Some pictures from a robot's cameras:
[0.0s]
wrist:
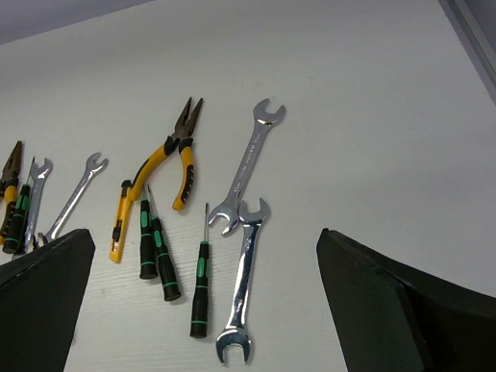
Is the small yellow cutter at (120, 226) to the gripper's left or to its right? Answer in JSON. {"estimate": "left"}
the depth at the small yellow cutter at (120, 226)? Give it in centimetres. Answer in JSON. {"estimate_cm": 44.6}
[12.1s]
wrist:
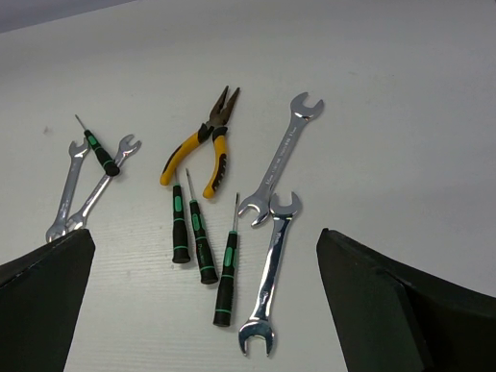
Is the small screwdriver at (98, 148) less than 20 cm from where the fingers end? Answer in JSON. {"estimate": false}
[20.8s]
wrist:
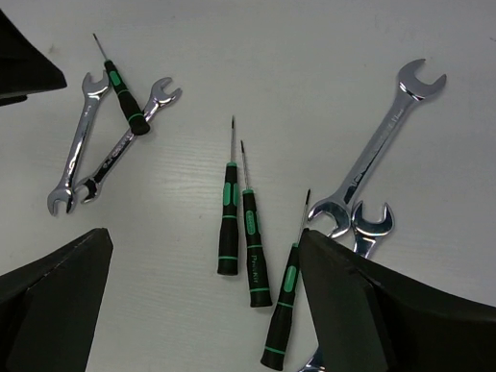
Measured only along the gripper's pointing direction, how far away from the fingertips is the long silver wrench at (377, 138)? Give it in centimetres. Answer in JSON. {"estimate_cm": 15.9}
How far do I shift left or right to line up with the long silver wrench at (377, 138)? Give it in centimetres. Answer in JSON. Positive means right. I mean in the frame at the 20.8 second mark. {"right_cm": 14.7}
